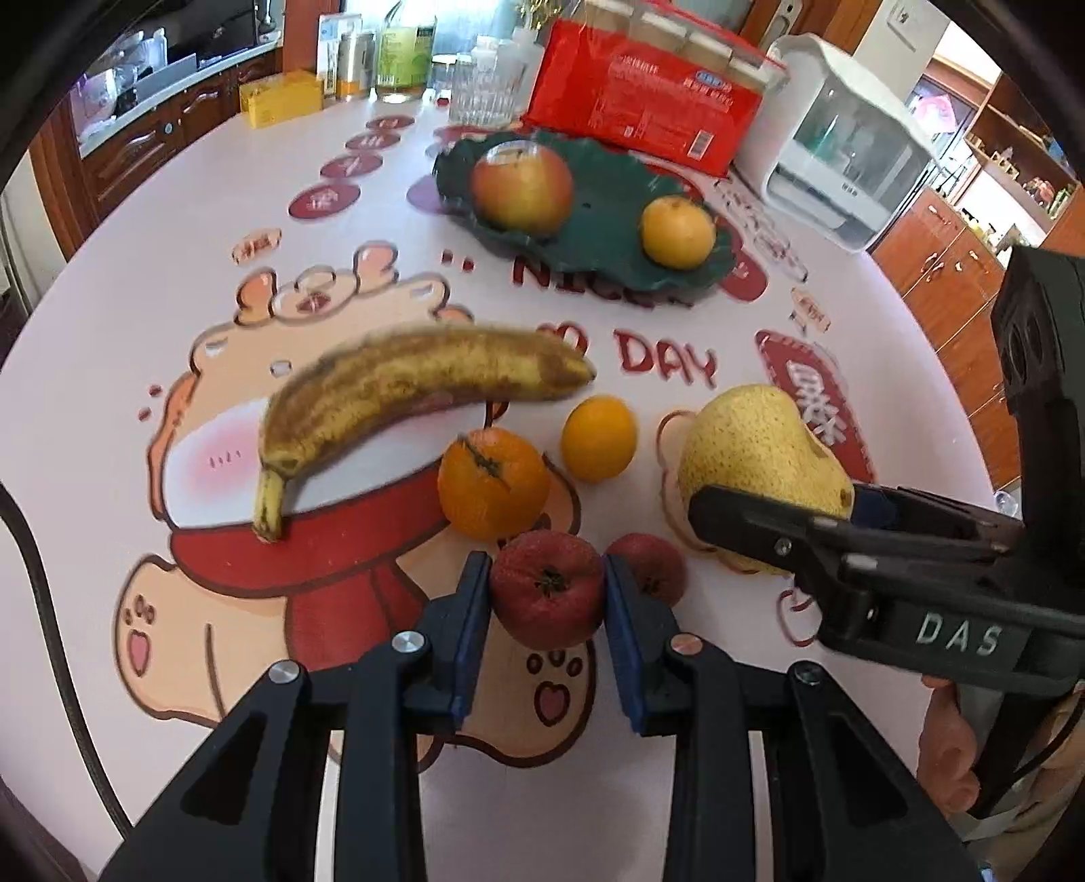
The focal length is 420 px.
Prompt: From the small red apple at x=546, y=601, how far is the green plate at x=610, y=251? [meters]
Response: 0.24

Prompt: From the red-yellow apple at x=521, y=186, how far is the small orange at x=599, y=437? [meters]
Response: 0.16

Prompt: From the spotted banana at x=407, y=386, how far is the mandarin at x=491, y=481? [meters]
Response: 0.05

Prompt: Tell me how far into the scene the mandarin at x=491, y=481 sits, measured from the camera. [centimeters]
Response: 13

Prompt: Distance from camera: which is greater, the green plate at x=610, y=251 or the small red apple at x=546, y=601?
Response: green plate

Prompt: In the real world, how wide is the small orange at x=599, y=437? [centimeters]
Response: 3

